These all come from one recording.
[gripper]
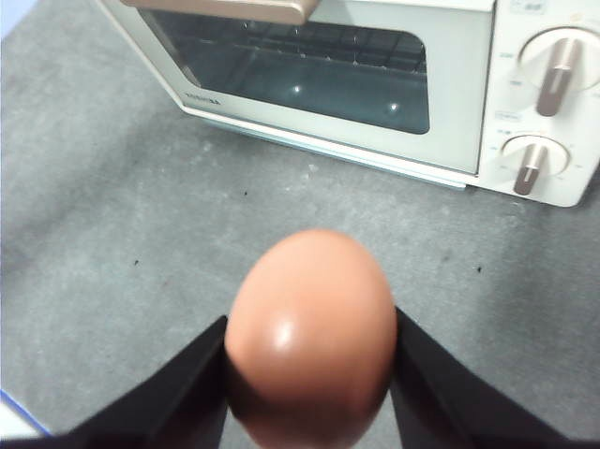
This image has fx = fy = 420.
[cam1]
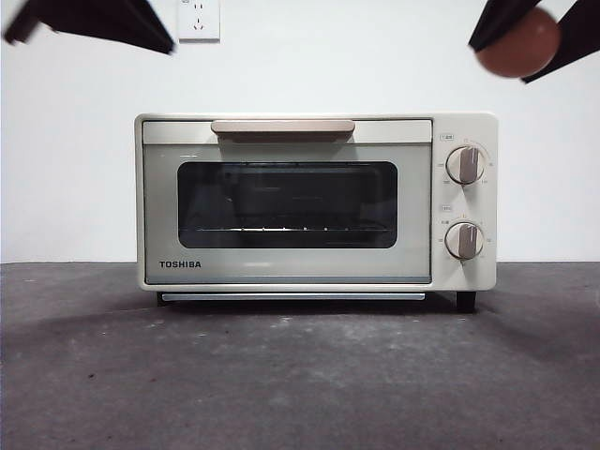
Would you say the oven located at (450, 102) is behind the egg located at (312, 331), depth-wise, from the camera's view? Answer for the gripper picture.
Yes.
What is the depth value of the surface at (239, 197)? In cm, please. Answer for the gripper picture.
40.3 cm, roughly.
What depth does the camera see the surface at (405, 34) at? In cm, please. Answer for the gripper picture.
25.0 cm from the camera.
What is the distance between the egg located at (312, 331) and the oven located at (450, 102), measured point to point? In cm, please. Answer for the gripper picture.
They're about 20.9 cm apart.
